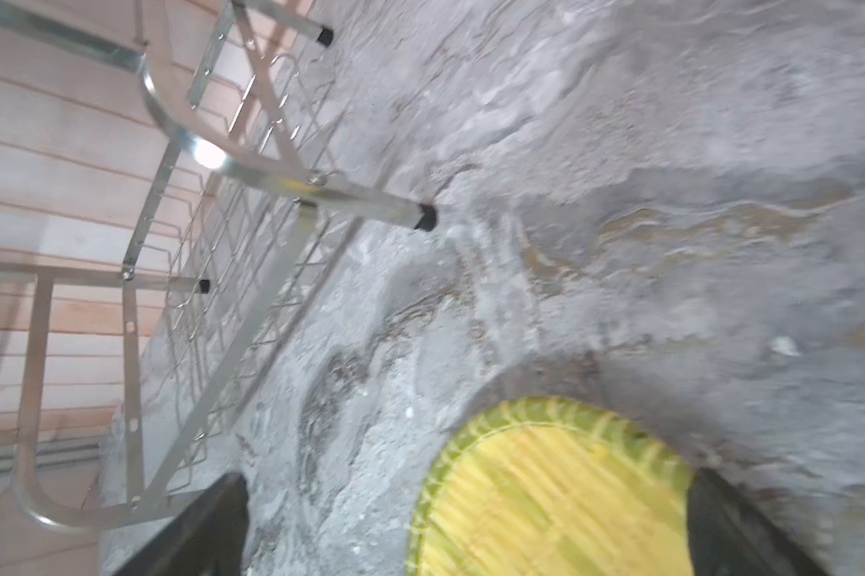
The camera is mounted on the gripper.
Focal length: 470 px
* **side shift to align with the yellow woven plate located at (x=547, y=561) (m; count right as positive):** 0.032
* **the yellow woven plate located at (x=547, y=561) forward separation from the fingertips along the gripper's pointing direction (m):** 0.062
* **the yellow woven plate located at (x=547, y=561) vertical alignment error from the gripper's centerline, hand camera (m; use signs: + is down):** 0.126
